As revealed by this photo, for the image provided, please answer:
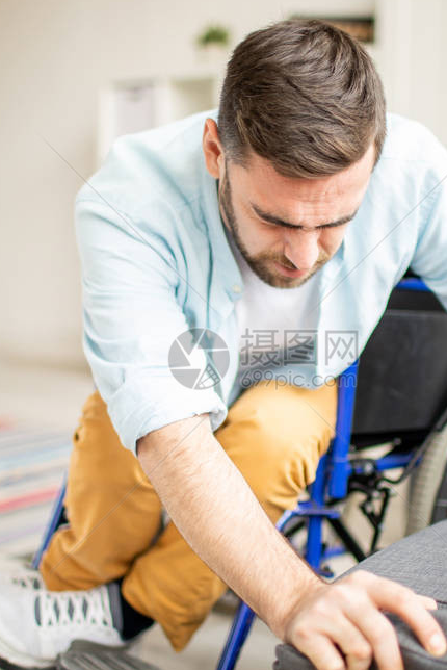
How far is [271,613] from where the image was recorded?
70 cm

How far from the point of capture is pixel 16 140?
528 centimetres

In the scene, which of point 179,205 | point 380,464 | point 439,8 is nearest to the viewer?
point 179,205

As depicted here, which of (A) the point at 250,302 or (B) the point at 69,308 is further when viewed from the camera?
(B) the point at 69,308

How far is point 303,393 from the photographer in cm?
110

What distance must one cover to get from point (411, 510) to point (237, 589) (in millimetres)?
480

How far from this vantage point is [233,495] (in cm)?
79

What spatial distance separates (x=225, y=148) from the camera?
0.94 meters

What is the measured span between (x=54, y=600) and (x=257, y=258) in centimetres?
53

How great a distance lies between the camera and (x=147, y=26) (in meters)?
4.61

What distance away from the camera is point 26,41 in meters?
5.19

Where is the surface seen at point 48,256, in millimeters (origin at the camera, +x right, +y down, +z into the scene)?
(-1026, -459, 5139)

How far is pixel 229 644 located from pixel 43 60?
183 inches

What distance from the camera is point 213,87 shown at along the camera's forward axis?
4246mm

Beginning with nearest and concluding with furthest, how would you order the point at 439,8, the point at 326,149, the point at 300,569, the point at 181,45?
the point at 300,569 < the point at 326,149 < the point at 439,8 < the point at 181,45

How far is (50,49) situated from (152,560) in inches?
177

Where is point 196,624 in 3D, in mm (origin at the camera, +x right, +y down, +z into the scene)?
(-35, 378, 1119)

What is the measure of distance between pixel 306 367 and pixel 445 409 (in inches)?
11.4

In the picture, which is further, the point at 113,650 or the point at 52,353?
the point at 52,353

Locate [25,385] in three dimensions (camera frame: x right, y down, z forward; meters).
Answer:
(-0.97, 0.25, 4.28)

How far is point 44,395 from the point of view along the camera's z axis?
397 centimetres

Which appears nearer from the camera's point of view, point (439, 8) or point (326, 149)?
point (326, 149)

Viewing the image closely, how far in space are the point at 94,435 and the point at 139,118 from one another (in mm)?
3494
